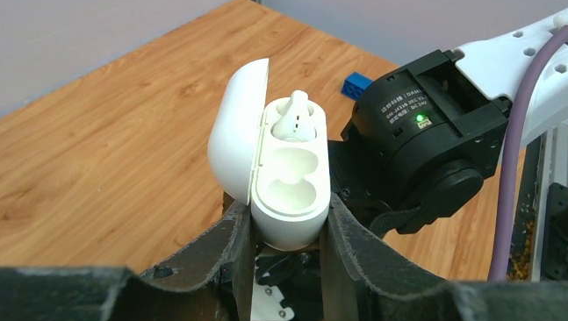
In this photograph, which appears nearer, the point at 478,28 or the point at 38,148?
the point at 38,148

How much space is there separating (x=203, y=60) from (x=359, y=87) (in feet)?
0.973

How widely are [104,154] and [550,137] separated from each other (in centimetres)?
79.0

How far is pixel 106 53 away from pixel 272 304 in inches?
22.04

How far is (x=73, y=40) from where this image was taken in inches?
23.32

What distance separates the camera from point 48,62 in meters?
0.576

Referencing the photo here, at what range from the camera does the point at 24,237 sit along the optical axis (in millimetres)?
436

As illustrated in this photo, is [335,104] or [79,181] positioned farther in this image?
[335,104]

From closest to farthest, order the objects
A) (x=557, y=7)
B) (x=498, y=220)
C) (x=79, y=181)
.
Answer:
(x=498, y=220), (x=79, y=181), (x=557, y=7)

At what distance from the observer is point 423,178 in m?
0.204

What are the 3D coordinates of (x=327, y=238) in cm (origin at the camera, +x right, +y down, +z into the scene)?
(1.4, 2.4, 11.8)

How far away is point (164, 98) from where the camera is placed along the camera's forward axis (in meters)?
0.629

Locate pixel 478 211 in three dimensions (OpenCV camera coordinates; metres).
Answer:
(0.293, 0.077, 0.562)

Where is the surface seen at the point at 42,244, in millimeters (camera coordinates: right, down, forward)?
(-272, 94, 434)

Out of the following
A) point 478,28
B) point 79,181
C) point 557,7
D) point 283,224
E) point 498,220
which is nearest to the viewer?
point 283,224

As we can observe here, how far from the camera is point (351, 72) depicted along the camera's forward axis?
0.766m

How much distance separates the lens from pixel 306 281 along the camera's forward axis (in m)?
0.289

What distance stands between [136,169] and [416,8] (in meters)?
0.632

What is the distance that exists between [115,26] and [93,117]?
17.8cm

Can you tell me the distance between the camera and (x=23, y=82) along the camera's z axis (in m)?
0.556

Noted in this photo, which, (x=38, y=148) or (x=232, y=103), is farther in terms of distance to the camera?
(x=38, y=148)

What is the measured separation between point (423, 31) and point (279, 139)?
2.558 ft

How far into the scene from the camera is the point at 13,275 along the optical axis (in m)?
0.035
